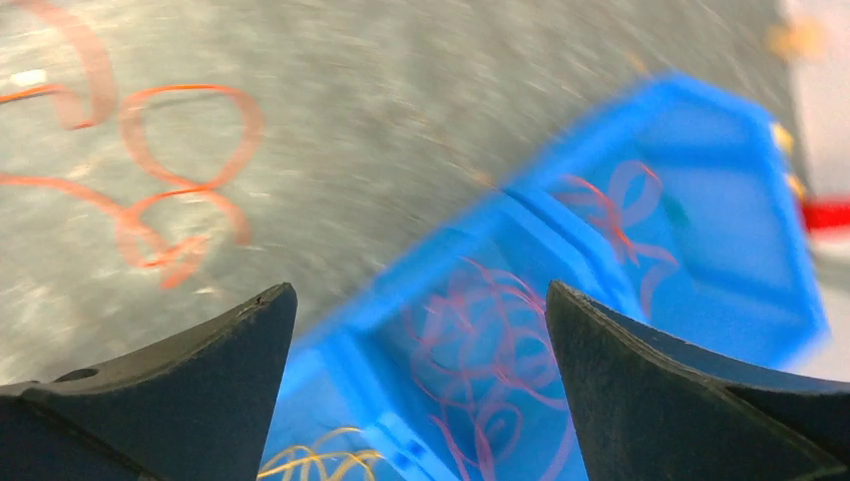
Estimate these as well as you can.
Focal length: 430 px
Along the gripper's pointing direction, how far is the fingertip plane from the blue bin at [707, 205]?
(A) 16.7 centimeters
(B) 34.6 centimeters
A
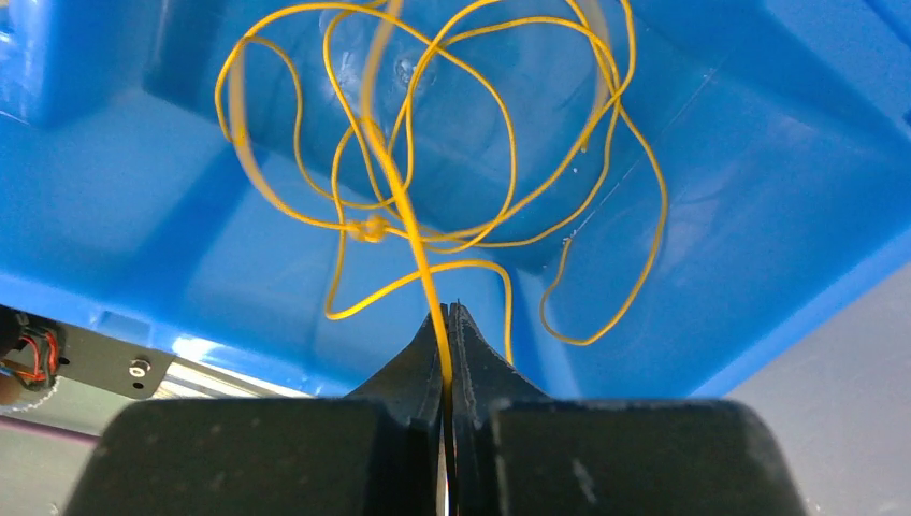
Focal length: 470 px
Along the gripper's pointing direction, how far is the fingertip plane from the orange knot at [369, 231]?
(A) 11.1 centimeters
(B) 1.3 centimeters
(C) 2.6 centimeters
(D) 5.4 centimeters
D
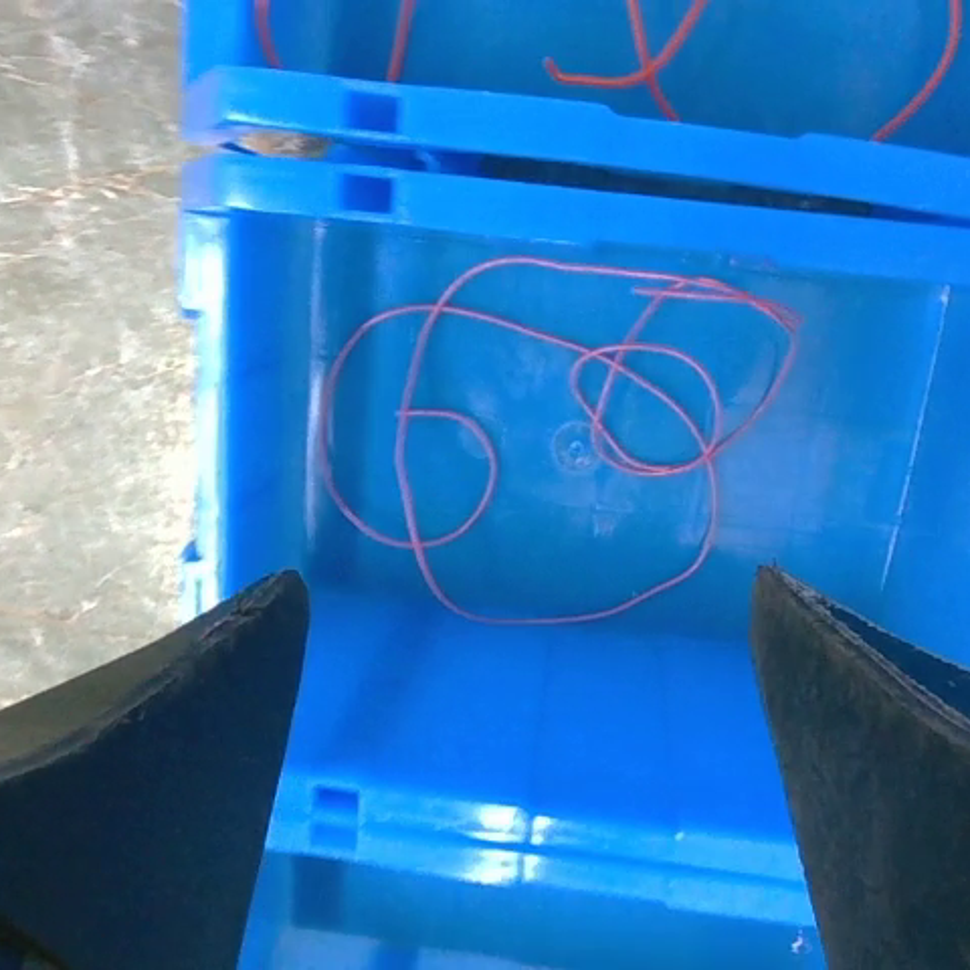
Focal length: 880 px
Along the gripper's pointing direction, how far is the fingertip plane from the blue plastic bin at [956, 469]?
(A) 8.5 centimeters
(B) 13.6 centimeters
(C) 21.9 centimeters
A
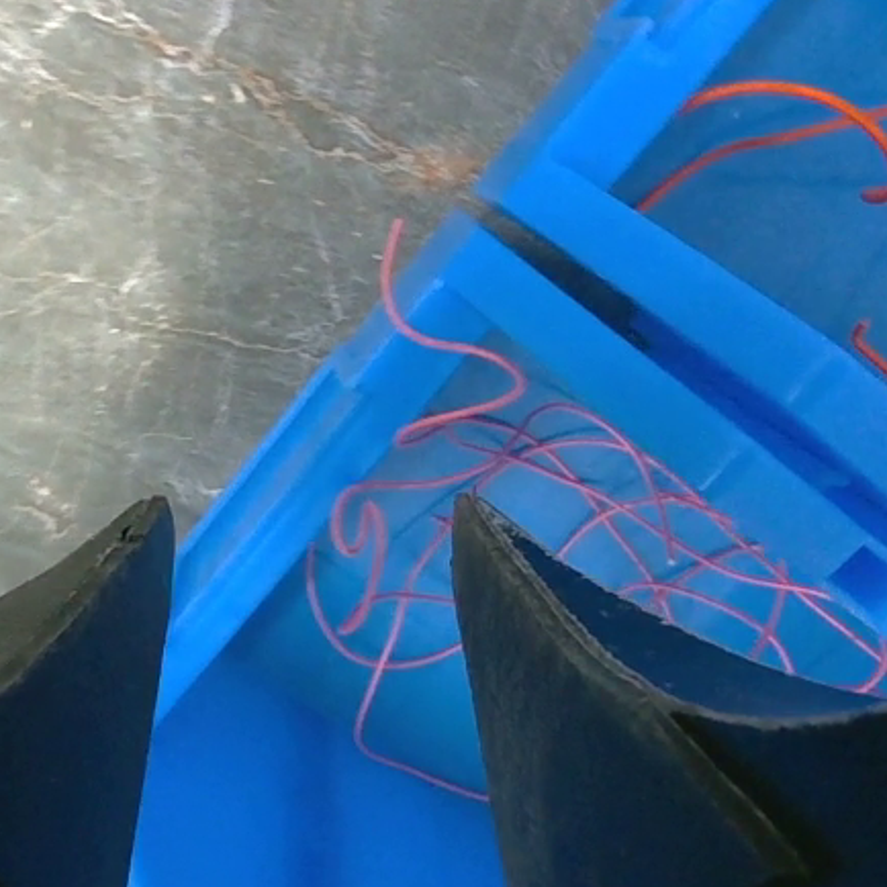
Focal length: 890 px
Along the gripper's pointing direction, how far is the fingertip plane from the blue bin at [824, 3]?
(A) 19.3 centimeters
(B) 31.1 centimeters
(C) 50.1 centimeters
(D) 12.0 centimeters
D
